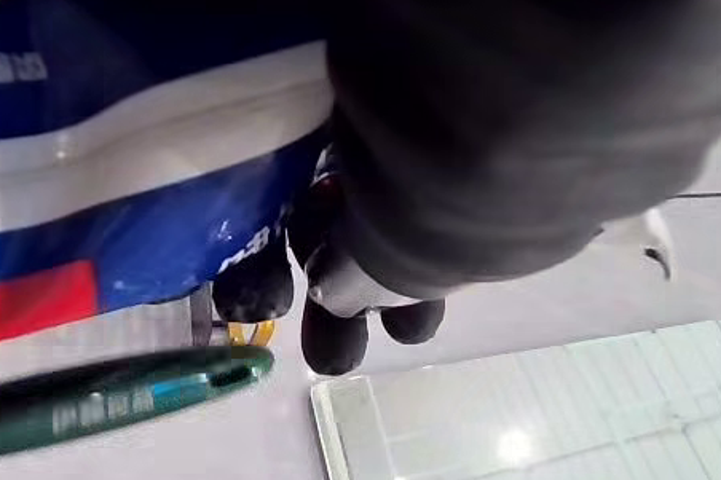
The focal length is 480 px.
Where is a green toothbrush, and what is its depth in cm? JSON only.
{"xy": [37, 413], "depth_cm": 9.5}
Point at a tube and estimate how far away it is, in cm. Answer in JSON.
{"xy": [3, 182], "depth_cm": 6.8}
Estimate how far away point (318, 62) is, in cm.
7.0
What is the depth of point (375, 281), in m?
0.09
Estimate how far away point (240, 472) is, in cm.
35.7
